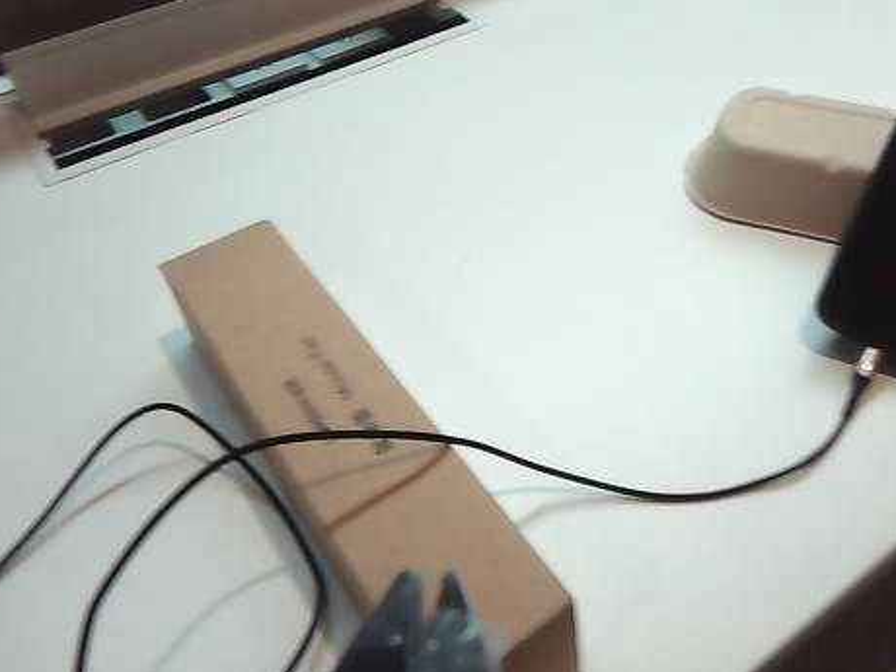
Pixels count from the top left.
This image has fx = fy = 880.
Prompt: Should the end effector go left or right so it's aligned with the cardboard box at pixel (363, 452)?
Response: Left

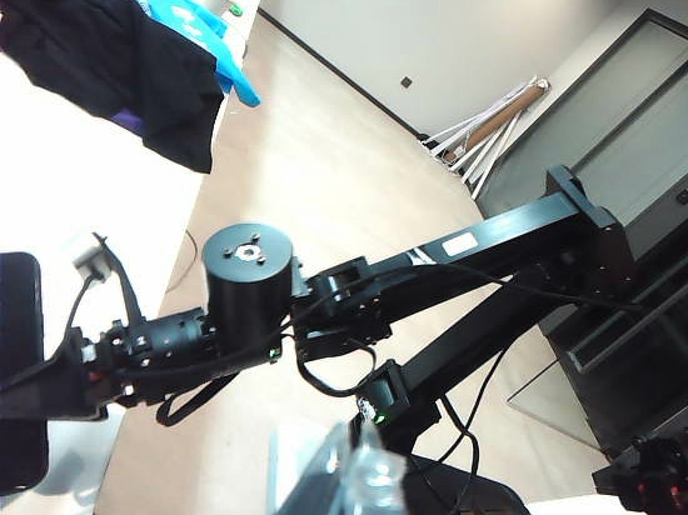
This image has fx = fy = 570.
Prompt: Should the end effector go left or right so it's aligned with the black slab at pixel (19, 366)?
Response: Left

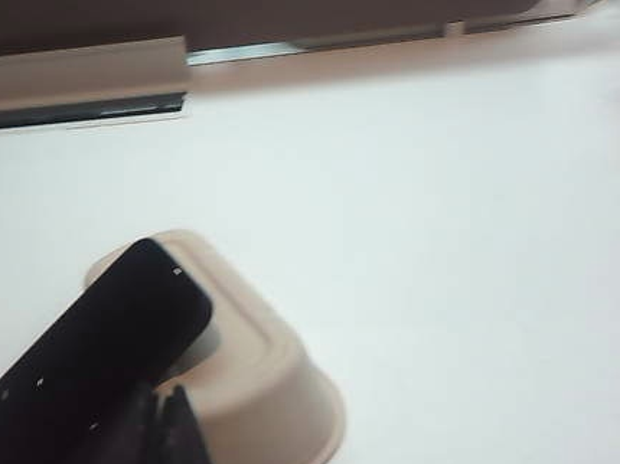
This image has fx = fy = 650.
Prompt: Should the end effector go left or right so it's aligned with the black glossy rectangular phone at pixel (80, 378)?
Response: Left

